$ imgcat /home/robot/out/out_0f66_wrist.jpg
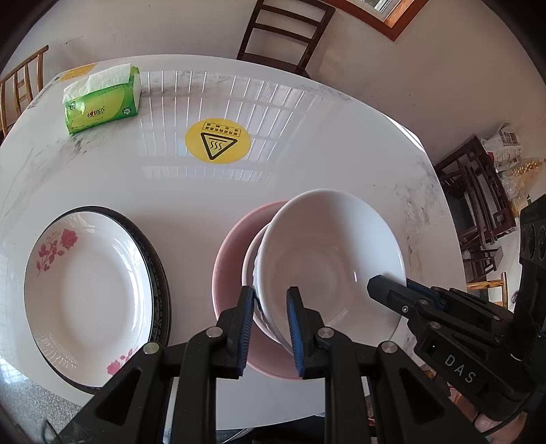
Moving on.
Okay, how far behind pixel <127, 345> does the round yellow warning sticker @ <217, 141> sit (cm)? ~13.6 cm
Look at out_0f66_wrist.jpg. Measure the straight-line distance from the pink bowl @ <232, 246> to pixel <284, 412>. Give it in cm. ~21.1 cm
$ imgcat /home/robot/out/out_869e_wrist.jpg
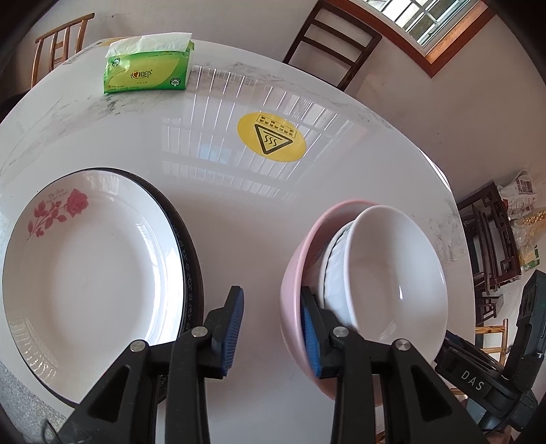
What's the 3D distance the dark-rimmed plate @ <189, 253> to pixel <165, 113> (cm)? ~20.0 cm
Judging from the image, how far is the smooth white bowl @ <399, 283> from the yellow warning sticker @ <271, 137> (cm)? ~22.9 cm
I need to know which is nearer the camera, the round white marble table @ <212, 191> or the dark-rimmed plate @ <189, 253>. The dark-rimmed plate
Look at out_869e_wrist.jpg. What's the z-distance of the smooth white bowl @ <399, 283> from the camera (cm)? ~15.0 cm
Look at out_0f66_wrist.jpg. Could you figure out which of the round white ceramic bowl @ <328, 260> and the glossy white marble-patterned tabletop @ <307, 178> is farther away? The glossy white marble-patterned tabletop
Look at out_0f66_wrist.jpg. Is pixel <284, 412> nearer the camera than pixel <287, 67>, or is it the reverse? Pixel <284, 412>
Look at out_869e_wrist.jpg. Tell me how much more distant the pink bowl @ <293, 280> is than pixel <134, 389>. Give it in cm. ~6.1 cm
